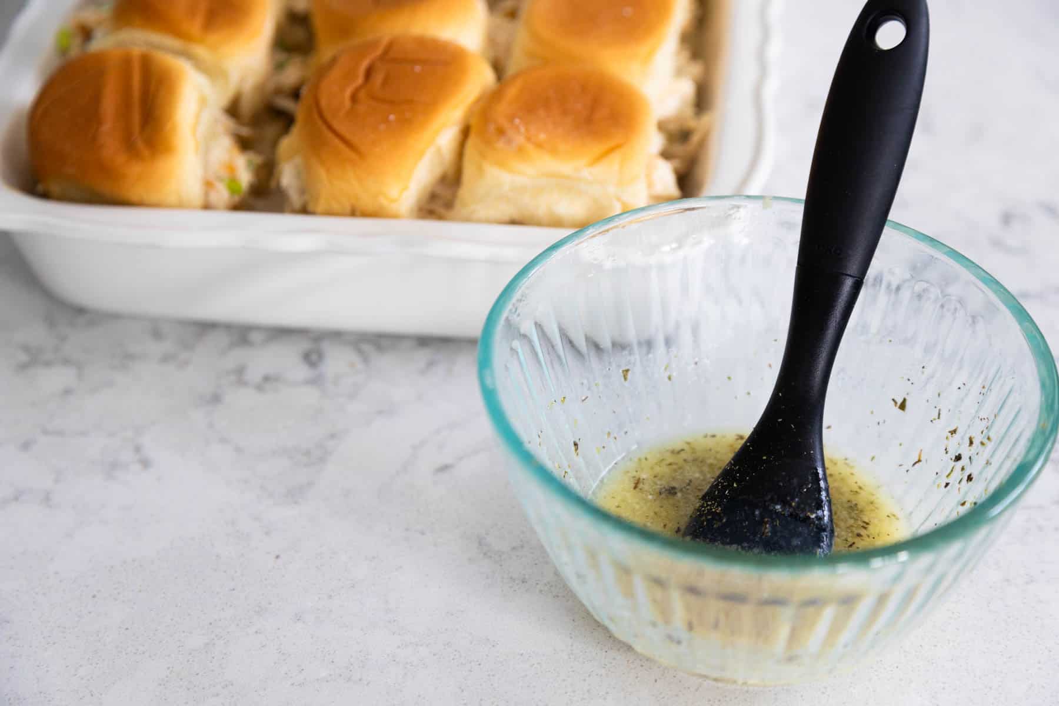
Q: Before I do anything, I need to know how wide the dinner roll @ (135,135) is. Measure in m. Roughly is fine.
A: 0.05 meters
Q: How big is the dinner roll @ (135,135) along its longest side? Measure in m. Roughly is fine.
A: 0.07 meters
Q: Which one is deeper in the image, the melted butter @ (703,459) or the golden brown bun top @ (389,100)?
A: the golden brown bun top
